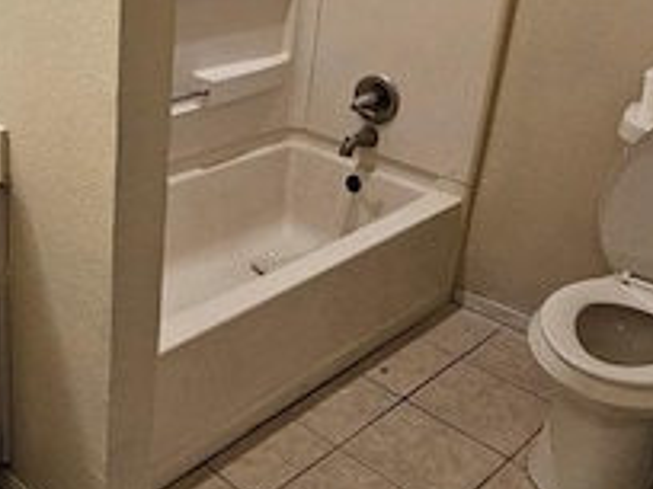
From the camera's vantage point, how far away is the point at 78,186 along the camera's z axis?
1.31m

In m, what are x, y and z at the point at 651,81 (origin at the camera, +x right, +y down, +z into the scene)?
(0.75, -0.41, 2.10)

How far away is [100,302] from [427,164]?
4.93ft

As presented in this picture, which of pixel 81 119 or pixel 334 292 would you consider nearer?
pixel 81 119

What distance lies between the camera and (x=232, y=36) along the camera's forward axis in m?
2.52

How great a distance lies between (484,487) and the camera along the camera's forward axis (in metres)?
2.07

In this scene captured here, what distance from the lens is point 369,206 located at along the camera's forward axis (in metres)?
2.77

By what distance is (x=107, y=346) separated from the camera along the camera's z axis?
1.41 meters

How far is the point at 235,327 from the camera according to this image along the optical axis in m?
1.88

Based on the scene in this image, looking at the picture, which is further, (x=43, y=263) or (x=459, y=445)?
(x=459, y=445)

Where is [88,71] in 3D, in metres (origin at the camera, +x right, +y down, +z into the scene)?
(-0.39, -0.28, 1.21)

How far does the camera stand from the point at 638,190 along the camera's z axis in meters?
2.11

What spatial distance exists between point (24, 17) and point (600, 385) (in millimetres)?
1383

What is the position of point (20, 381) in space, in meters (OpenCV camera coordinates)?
(-0.65, 0.29, 1.62)

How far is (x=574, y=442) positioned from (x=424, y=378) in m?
0.50

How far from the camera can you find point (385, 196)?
273 cm

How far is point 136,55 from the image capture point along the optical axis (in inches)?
47.1

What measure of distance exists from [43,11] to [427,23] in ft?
4.94

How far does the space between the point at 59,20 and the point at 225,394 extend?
1.05 metres

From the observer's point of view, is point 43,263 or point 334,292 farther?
point 334,292

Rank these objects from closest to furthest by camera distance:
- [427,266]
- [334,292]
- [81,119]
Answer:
[81,119], [334,292], [427,266]

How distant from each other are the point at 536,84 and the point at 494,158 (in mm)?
264

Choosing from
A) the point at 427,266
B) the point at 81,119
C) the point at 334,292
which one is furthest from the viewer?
the point at 427,266
